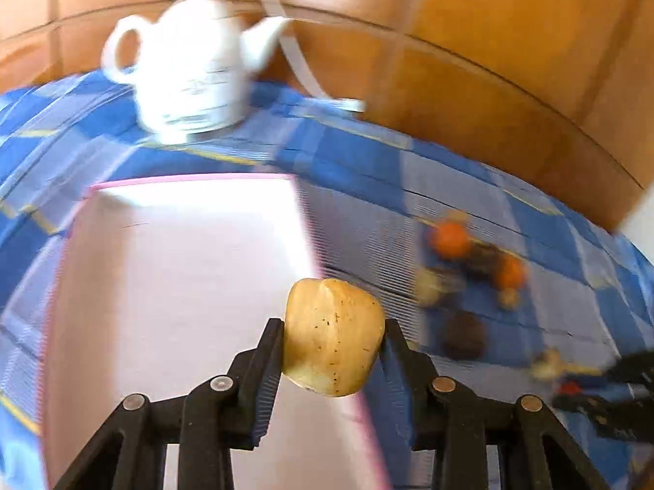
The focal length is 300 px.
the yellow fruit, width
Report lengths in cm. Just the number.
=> 3.6
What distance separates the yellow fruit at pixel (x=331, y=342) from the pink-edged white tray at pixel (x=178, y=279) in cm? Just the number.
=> 15.0
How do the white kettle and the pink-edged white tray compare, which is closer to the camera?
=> pink-edged white tray
